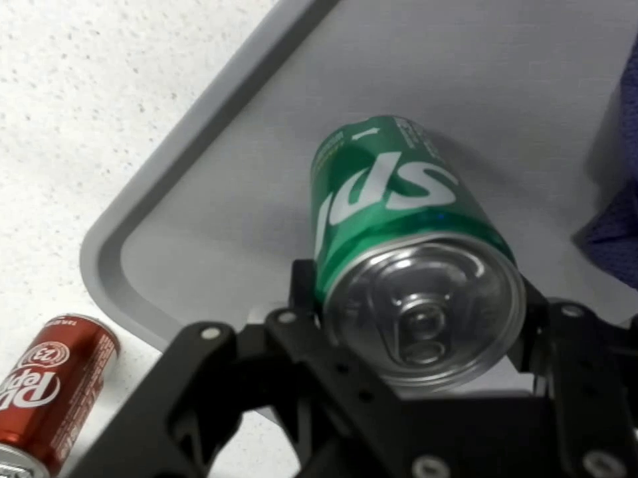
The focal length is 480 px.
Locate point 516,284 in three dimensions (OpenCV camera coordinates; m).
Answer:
(0.054, 0.012, 0.134)

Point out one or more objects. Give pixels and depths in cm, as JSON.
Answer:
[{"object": "green can", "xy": [389, 182], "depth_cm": 15.0}]

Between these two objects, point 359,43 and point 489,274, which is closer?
point 489,274

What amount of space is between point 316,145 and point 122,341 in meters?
0.217

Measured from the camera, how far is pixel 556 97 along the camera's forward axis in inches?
9.48

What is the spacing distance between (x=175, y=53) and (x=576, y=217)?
0.772 feet

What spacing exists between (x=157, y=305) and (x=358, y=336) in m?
0.228

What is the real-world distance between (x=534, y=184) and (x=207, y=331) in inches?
8.45

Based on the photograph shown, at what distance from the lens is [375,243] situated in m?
0.131

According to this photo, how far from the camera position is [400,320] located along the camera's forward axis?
0.139 metres

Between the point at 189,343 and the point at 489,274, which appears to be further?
the point at 489,274

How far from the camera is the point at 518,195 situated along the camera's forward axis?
27.2 centimetres

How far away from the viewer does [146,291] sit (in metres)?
0.327

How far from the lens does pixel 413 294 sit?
0.447 ft

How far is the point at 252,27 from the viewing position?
233 mm

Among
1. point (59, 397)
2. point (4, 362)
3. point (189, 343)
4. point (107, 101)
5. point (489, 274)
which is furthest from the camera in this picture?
point (4, 362)

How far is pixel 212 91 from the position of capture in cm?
23.3

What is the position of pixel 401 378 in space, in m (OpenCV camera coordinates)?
(0.025, 0.042, 0.147)
